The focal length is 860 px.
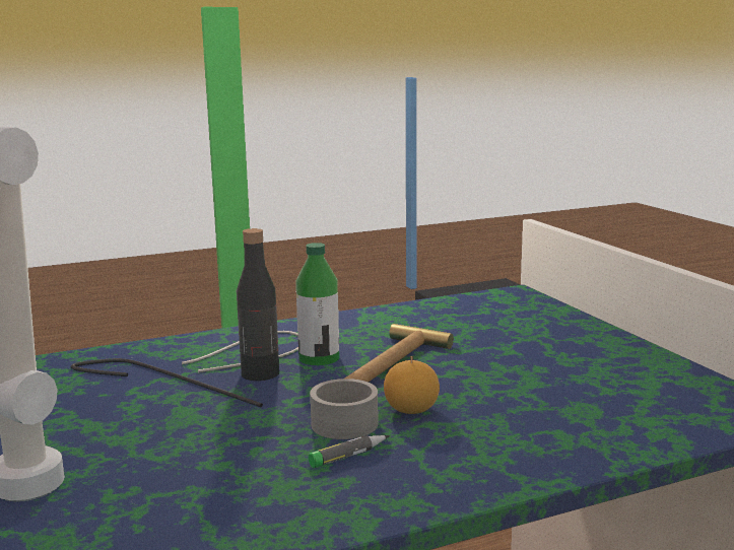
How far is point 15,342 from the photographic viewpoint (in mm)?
958

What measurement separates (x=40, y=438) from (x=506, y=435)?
1.900 feet

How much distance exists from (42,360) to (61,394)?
0.530 feet

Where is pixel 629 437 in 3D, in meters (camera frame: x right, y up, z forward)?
(0.345, -0.214, 1.117)

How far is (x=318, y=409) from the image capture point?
3.713ft

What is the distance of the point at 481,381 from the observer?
130.9 centimetres

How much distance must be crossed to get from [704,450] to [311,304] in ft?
2.006

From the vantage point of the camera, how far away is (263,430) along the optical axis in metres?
1.157

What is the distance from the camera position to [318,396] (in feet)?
3.851

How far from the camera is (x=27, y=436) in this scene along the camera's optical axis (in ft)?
3.241

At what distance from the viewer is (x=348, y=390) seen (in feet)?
3.932

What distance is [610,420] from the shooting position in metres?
1.168

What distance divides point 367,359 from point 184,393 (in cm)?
30.1

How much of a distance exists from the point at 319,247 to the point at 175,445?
0.394 m

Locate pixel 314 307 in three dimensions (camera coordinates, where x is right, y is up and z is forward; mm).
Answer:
(-84, -52, 1356)

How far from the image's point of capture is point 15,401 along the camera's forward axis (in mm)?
954

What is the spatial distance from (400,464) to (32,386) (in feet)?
1.447

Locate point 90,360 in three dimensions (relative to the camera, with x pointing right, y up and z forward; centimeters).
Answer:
(-45.0, -14.0, 140.3)
